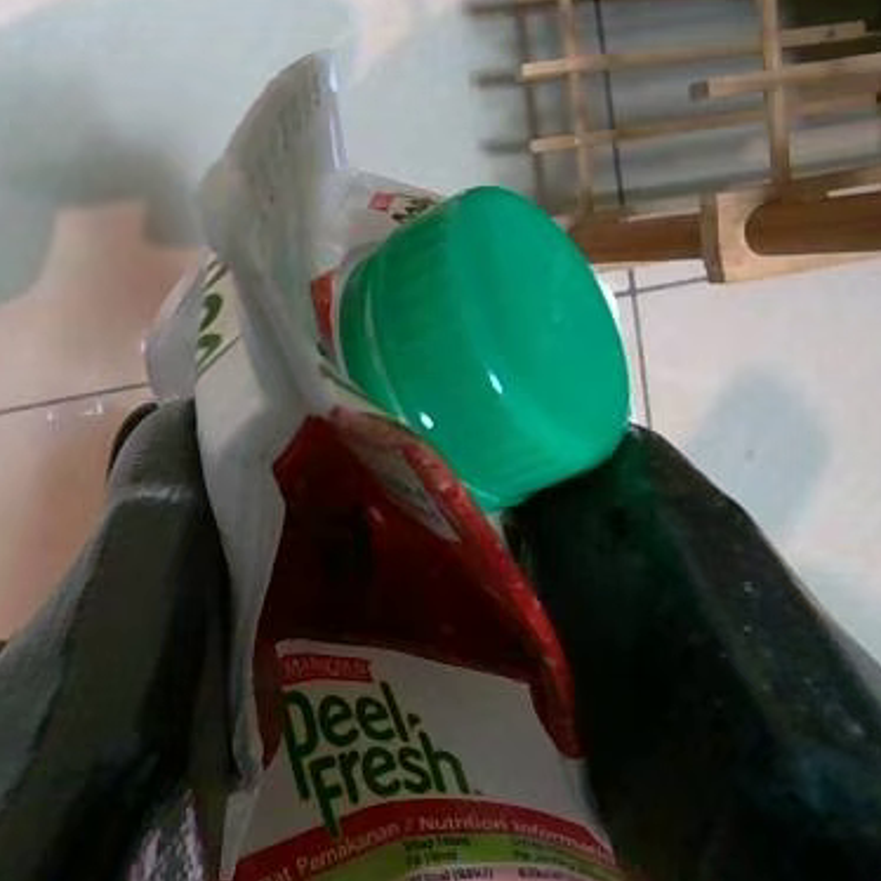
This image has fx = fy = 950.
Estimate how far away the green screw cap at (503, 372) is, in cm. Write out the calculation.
Physical size ≈ 2.5 cm
Edges: (405, 224), (573, 477)
Size in pixels = sqrt((573 - 405)^2 + (477 - 224)^2) = 304 px
Distance from the camera = focal length * physical size / size in pixels = 950 * 2.5 / 304 = 7.8 cm
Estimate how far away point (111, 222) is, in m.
0.626
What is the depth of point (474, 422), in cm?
7.2
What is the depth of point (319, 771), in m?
0.092
